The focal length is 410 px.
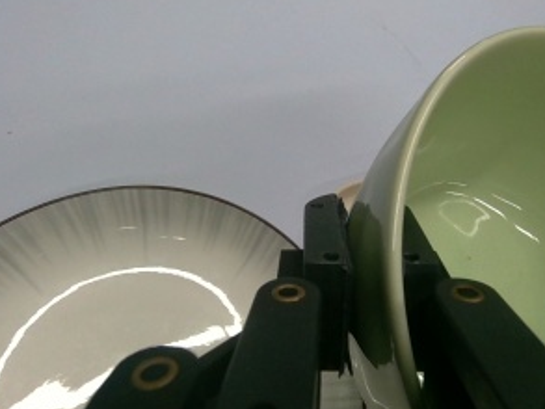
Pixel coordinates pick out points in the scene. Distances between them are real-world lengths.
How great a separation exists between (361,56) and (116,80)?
0.576 ft

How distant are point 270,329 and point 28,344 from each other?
15.8cm

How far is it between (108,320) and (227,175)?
9.7 centimetres

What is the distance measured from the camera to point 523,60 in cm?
8.5

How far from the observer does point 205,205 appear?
196 millimetres

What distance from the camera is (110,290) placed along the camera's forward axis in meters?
0.193

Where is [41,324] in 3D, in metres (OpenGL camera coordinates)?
(-0.098, -0.051, -0.182)

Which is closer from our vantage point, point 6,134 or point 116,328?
point 116,328

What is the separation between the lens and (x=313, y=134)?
0.863ft

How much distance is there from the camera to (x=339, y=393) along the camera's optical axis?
6.98 inches

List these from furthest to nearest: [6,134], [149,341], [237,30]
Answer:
[237,30], [6,134], [149,341]

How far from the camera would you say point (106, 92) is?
25.0 cm

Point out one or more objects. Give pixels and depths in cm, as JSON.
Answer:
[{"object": "streaked plate", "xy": [93, 281], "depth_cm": 19.3}]

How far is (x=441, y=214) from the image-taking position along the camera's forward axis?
0.135 metres

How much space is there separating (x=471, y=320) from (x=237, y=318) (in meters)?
0.149

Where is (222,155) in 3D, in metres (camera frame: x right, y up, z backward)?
(-0.029, 0.029, -0.244)

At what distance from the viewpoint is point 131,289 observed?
0.637 feet
